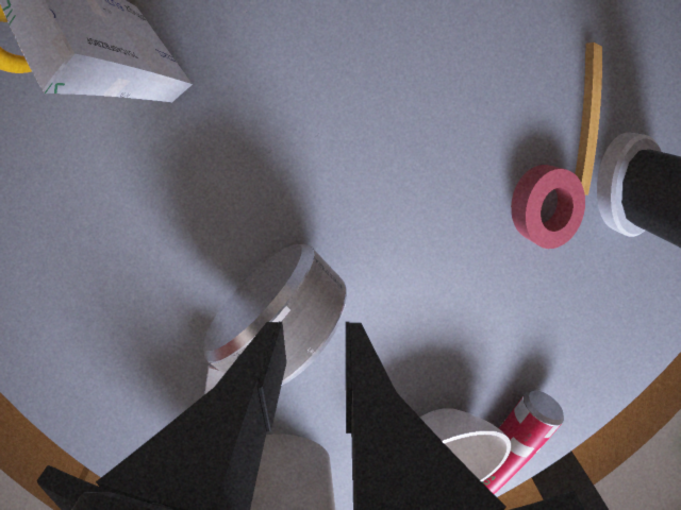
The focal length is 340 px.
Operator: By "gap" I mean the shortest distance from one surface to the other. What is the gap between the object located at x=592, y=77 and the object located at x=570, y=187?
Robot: Approx. 3mm.
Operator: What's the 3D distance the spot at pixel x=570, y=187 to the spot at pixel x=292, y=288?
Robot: Approx. 198mm.
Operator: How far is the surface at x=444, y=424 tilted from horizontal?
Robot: Approx. 65 deg.
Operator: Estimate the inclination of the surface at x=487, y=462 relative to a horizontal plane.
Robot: Approx. 72 deg.
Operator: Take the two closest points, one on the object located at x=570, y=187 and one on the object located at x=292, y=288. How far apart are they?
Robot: Approx. 128mm.
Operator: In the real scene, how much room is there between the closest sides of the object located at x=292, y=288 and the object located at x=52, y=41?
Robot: Approx. 114mm.
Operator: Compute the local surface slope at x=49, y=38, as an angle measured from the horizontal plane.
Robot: Approx. 0 deg.
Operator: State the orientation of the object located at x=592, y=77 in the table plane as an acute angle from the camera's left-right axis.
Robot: Approx. 87 deg.
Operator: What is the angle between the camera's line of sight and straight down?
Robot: Approx. 22 deg.
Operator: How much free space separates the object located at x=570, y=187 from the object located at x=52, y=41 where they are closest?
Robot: Approx. 222mm.
